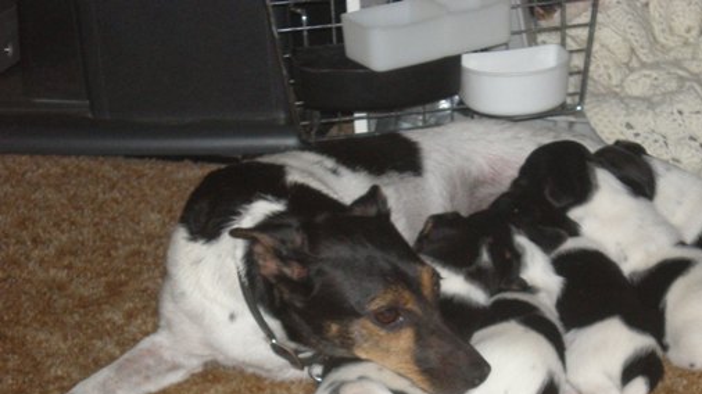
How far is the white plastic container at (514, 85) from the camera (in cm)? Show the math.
Edge pixels: (460, 89), (568, 76)
Actual span ≈ 36.4 cm
Span in the image = √((568 - 460)² + (89 - 76)²) = 109 px
Focal length ≈ 1150 px
Depth = focal length × actual span / span in the image = 1150 × 36.4 / 109 = 384.0 cm
